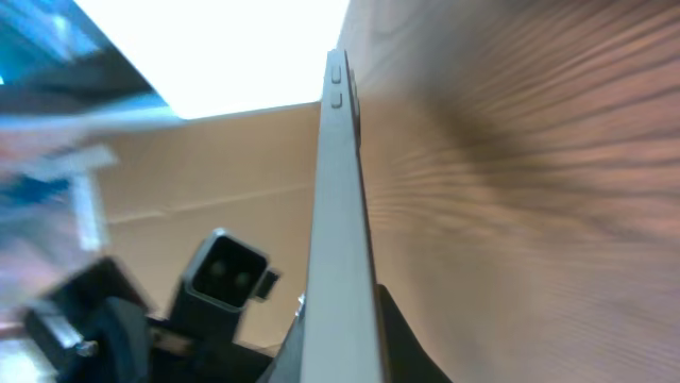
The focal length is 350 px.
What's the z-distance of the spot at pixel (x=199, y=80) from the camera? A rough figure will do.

Approximately 69cm.

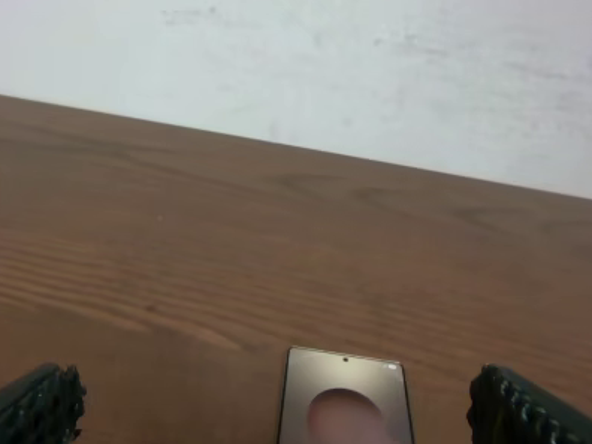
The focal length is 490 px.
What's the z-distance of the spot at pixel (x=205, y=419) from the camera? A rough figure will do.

Approximately 27cm.

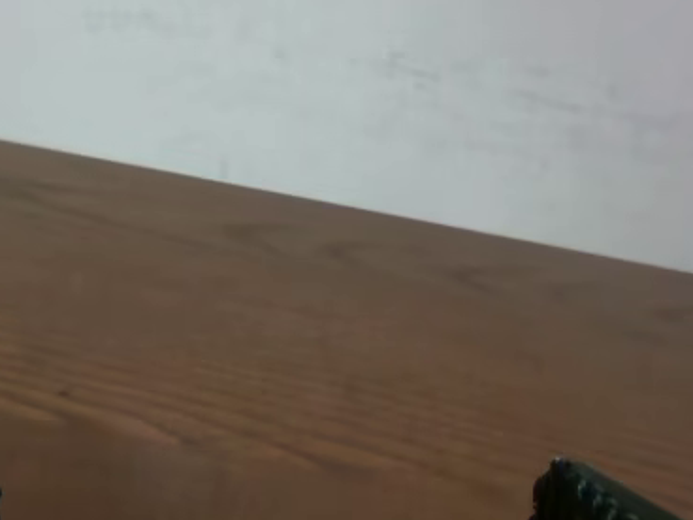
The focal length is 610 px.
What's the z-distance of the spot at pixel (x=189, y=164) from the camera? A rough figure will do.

Approximately 60cm.

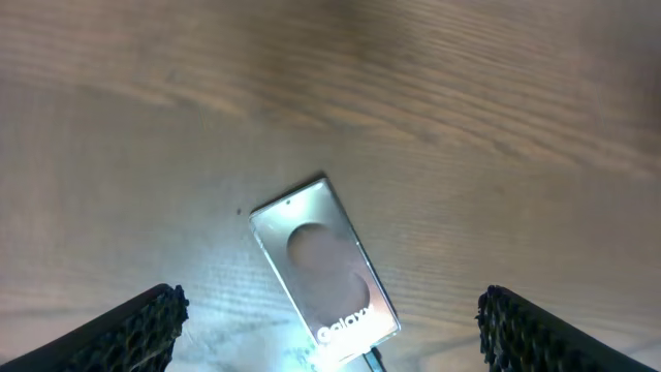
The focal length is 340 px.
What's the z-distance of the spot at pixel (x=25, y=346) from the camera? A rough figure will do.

Approximately 28cm.

